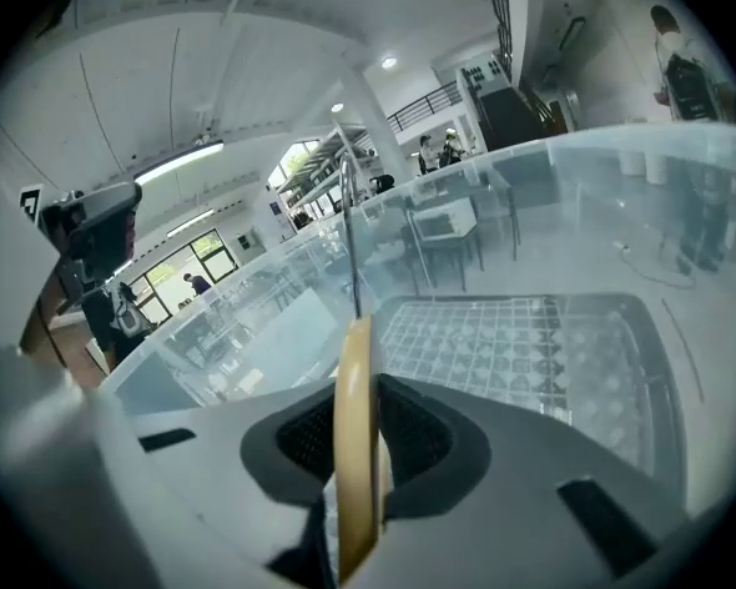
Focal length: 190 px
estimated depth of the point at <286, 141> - 270.4 centimeters.
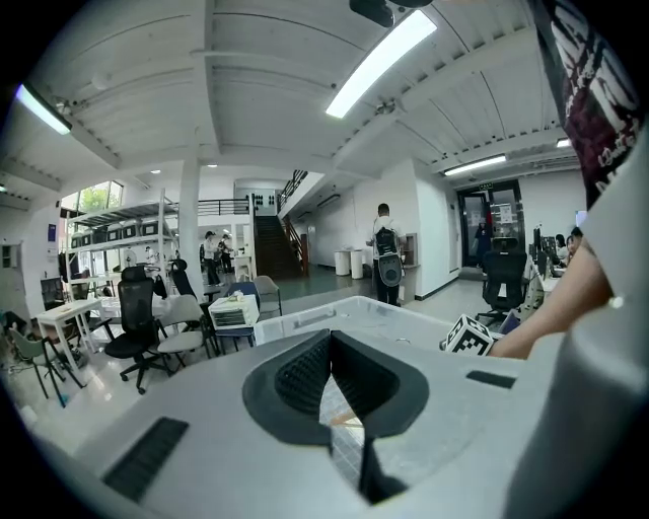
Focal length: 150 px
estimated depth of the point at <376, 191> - 323.1 centimeters.
